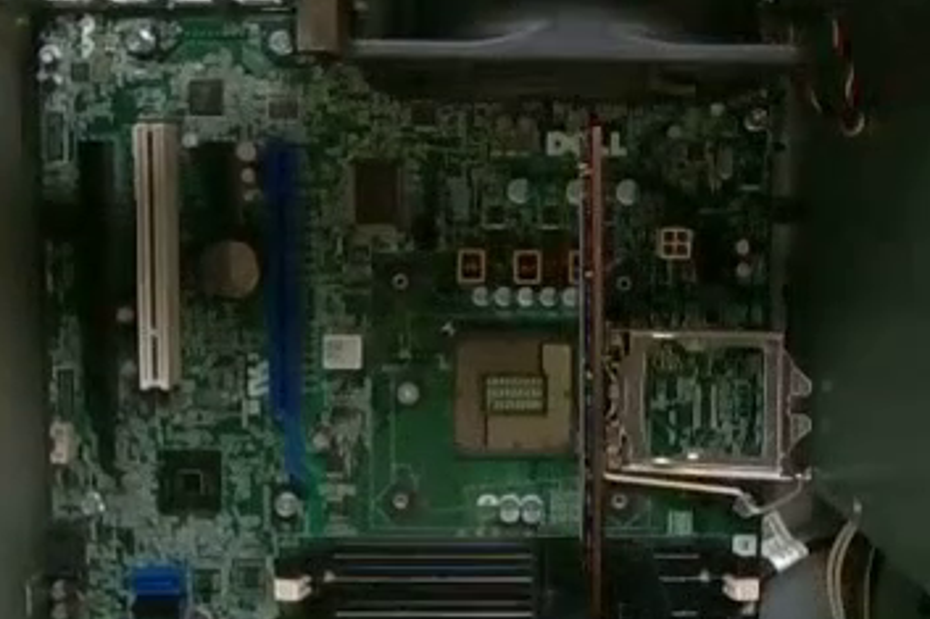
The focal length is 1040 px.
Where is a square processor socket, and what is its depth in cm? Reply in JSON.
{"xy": [512, 377], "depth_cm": 35.1}
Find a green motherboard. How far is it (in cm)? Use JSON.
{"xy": [372, 375], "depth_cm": 35.2}
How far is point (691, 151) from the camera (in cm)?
34.5
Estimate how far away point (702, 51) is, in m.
0.20
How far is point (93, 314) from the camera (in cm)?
34.2
